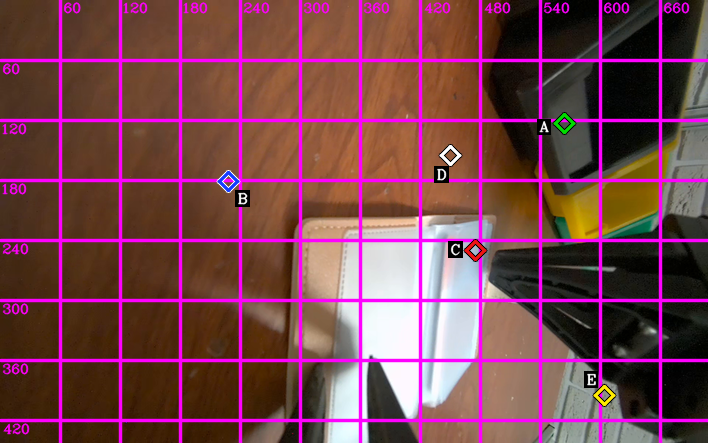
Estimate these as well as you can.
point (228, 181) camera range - 7 centimetres.
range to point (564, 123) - 14 centimetres.
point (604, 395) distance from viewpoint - 56 centimetres.
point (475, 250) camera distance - 17 centimetres.
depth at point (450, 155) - 14 centimetres.
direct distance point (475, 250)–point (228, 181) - 16 centimetres.
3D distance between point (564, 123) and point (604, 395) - 75 centimetres.
